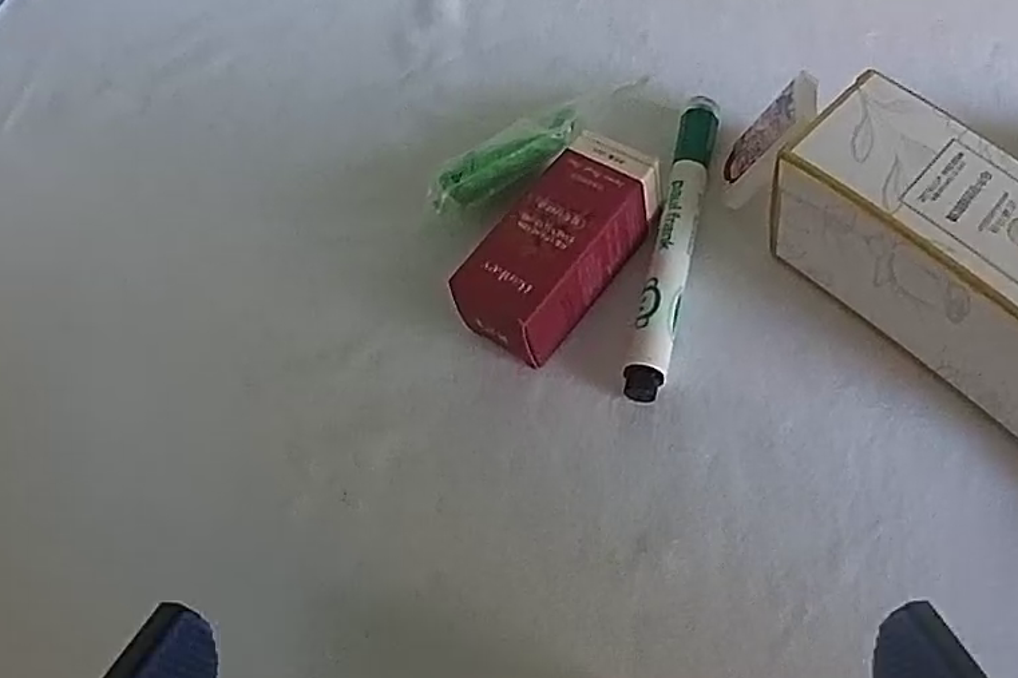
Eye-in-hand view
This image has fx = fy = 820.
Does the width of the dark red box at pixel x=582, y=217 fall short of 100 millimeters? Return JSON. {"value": true}
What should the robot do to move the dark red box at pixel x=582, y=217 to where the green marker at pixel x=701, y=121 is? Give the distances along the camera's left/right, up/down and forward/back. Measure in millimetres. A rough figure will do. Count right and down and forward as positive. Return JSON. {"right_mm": 46, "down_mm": -46, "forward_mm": 28}
